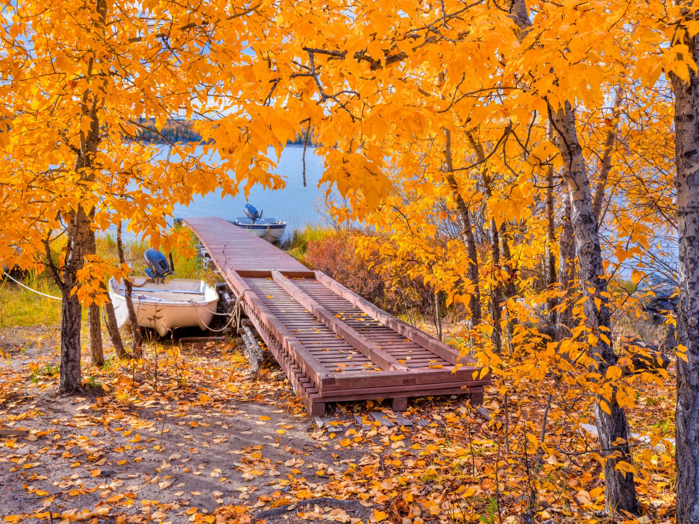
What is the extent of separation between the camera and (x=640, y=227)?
10.7ft

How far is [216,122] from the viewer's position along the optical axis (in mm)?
2242

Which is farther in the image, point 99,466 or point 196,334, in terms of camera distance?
point 196,334

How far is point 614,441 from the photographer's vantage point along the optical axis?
2.81 meters

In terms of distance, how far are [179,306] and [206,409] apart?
435 cm

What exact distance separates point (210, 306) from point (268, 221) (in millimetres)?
11987

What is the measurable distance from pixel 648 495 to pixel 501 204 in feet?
7.31

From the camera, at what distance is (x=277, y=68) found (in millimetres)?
2965

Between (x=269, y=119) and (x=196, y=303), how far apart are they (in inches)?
306

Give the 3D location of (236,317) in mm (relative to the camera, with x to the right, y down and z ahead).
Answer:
(-2145, 1048, 9627)

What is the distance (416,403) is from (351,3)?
4224 millimetres

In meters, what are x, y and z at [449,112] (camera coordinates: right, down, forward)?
(0.49, -0.74, 2.53)

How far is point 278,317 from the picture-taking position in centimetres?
772

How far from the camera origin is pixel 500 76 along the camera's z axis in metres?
3.16

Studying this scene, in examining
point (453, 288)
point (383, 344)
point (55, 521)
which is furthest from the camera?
point (383, 344)

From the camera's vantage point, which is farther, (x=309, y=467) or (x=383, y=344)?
(x=383, y=344)

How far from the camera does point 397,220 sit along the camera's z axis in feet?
21.6

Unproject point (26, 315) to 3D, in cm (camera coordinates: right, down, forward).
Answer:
(-670, 112, 1052)

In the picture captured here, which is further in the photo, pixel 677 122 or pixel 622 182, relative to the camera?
pixel 622 182

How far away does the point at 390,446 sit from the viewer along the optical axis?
442 cm

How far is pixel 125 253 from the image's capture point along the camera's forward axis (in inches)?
642

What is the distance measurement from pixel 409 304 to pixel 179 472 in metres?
7.62

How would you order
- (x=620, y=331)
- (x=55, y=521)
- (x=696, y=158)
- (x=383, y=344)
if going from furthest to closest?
(x=620, y=331) > (x=383, y=344) > (x=55, y=521) > (x=696, y=158)
